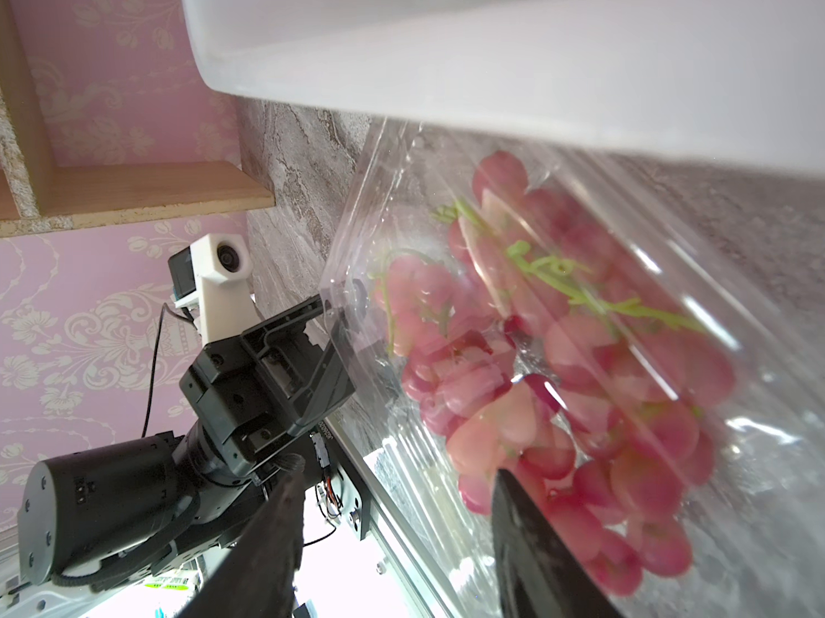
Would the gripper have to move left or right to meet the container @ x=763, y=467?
right
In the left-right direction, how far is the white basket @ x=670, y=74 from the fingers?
right by 0.9 inches
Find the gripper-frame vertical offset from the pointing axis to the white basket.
up by 3.5 inches
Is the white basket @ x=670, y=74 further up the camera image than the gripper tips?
yes
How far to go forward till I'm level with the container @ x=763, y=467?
0.7 inches
